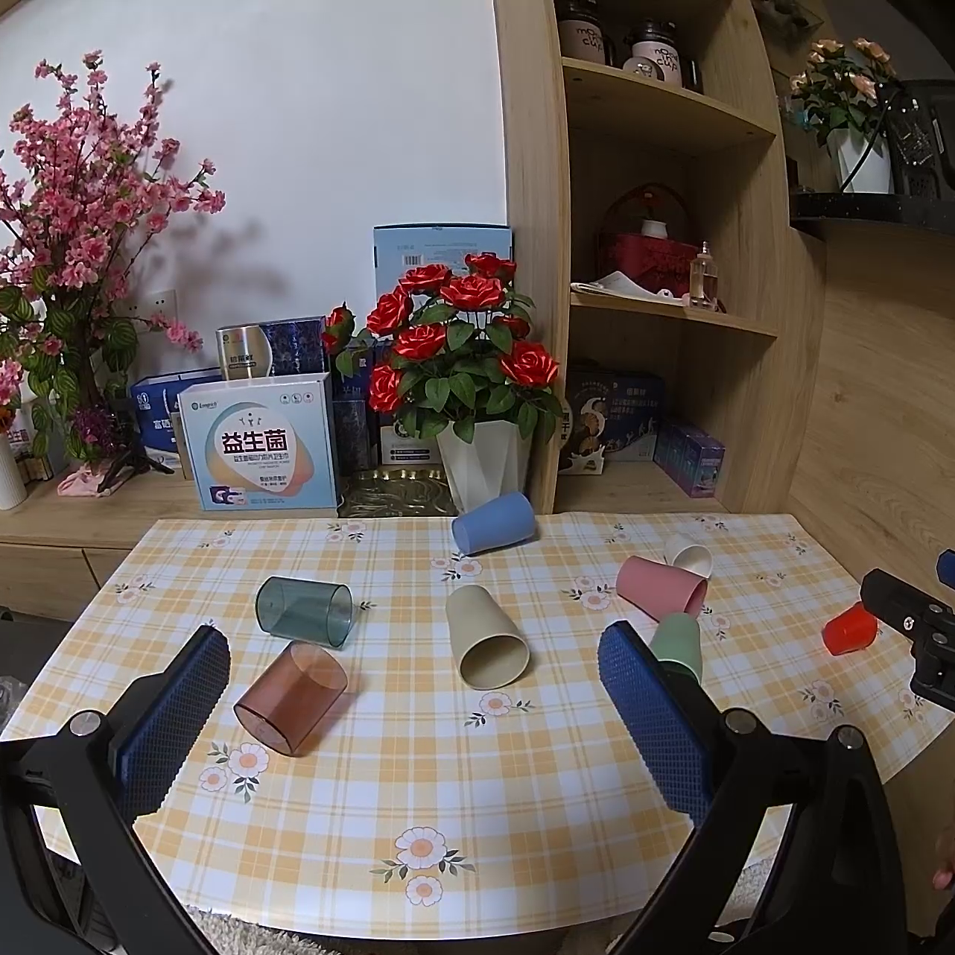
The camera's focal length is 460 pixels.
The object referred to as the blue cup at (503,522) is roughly 11.7 cm long.
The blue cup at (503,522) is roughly 6.5 cm across.
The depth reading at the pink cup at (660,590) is 47.4 cm.
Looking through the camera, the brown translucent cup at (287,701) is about 35.5 cm away.
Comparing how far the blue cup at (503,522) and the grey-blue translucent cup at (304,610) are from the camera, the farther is the blue cup.
